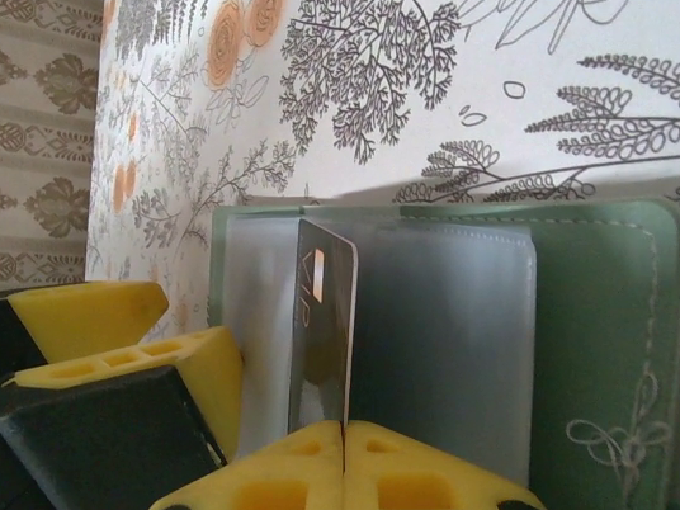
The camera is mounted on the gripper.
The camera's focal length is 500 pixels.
(1) Looking at this photo, is point (475,343) or point (114,123) farther from where the picture was taken?
Solution: point (114,123)
(2) Point (492,497): less than 3 centimeters from camera?
Solution: no
(3) Give the depth of point (631,235) relative to the camera.
Solution: 7.1 centimeters
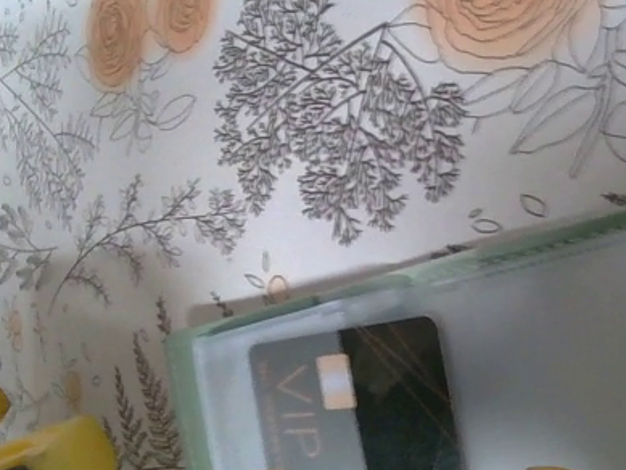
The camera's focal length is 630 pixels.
(4) Looking at this photo, is point (494,276) or point (308,380) farther from where the picture was taken?
Solution: point (308,380)
(5) Point (486,76): less than 5 centimeters from camera?
Solution: no
(6) Give the depth of point (475,189) relative to the camera.
Solution: 11.7 centimeters
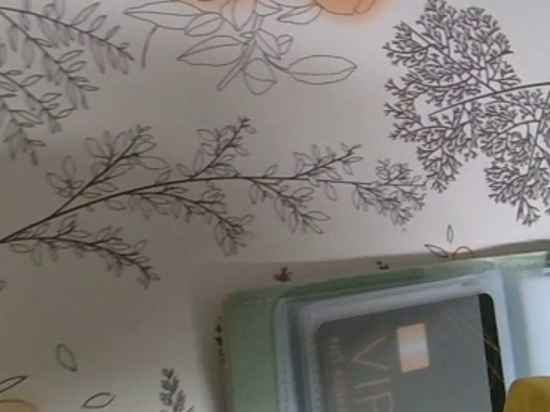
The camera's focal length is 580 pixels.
(7) Looking at this photo, is point (196,195) or point (421,97) farther from where the picture was taken?
Solution: point (421,97)
(8) Point (440,167): less than 12 centimeters from camera?
Solution: no
(9) Give the depth of point (422,381) relative to the camera.
Solution: 15.0 centimeters
